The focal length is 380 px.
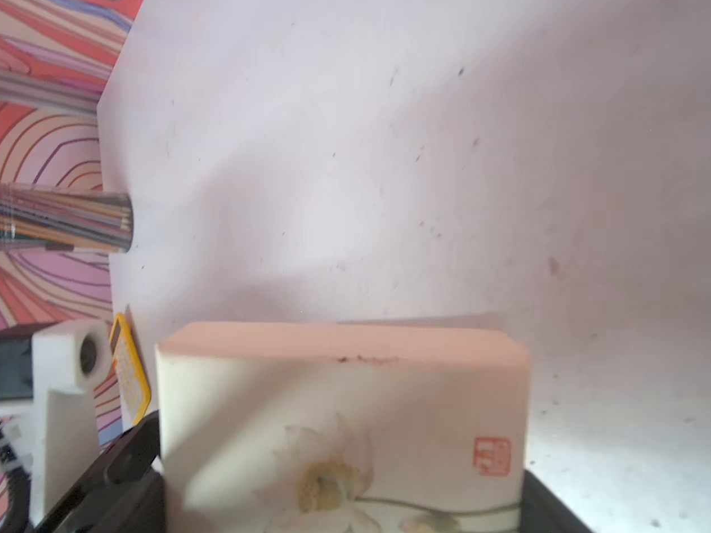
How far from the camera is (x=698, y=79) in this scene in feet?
0.430

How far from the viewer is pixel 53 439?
7.42 inches

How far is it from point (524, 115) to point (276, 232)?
0.614 feet

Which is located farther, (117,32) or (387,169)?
(117,32)

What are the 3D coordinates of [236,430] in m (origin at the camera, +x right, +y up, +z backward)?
(-0.027, -0.034, -0.083)

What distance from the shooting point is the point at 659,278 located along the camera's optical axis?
0.138 m

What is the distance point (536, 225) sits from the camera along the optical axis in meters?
0.165

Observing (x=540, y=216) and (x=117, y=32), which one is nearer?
(x=540, y=216)

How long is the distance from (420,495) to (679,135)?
0.140 metres

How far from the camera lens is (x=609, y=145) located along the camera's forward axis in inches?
5.80

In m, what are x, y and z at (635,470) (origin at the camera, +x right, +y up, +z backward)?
(0.103, -0.070, -0.142)

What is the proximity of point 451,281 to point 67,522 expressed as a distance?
208 mm

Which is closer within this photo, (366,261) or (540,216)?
(540,216)

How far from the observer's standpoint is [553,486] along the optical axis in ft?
0.529

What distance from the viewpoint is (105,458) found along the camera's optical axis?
20.7 cm

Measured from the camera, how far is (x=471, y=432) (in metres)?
0.081

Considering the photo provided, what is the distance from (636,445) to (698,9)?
14.0cm

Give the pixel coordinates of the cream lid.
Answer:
[341,397]
